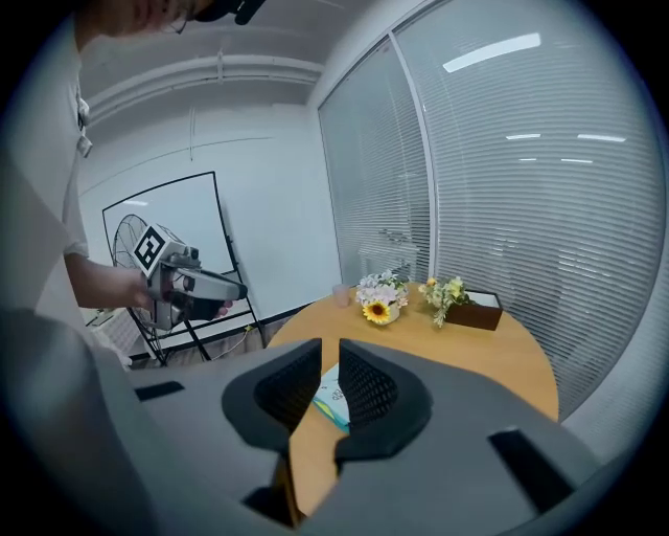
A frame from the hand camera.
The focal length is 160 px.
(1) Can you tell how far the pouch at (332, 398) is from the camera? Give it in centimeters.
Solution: Its depth is about 31.1 centimeters.
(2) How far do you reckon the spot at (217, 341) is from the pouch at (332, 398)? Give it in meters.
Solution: Around 1.991 meters, point to point.
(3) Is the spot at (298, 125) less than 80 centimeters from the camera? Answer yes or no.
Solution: no
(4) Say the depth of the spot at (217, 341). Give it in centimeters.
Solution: Looks like 157.6 centimeters.
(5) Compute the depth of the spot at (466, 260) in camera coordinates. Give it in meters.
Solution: Estimated at 0.672 meters.
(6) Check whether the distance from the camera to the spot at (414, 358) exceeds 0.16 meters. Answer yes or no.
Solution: no
